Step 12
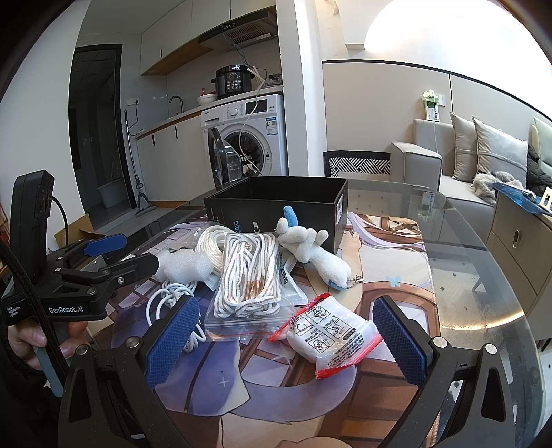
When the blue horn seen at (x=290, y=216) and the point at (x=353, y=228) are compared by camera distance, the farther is the point at (x=353, y=228).
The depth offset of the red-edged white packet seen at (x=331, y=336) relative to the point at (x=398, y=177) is -80.6 cm.
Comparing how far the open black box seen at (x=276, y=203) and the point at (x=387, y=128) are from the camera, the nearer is the open black box seen at (x=276, y=203).
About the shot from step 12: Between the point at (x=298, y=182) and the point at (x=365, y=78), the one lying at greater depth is the point at (x=365, y=78).
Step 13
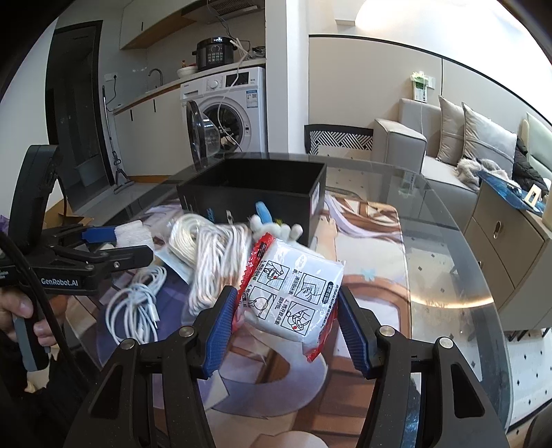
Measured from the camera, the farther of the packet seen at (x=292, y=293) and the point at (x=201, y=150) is the point at (x=201, y=150).
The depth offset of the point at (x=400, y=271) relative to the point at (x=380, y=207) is -11.8 cm.
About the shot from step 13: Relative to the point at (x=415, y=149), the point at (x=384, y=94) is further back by 44.9 cm.
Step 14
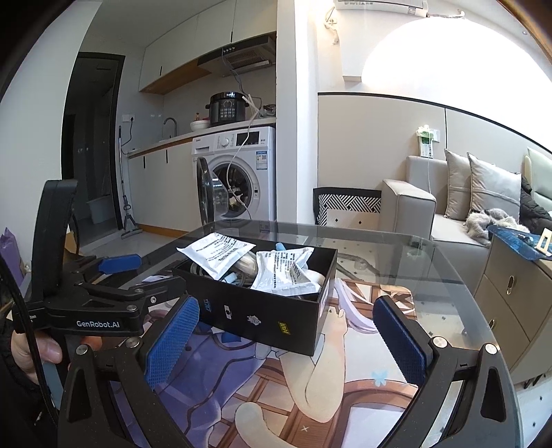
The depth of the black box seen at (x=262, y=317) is 19.7 cm.
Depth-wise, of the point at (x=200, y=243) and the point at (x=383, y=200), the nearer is the point at (x=200, y=243).
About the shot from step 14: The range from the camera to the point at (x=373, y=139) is 137.6 cm.
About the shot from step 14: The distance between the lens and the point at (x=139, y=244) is 164.7 cm.
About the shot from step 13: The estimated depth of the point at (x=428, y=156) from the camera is 111.2 cm.
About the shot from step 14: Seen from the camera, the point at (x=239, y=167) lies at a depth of 120.8 cm.
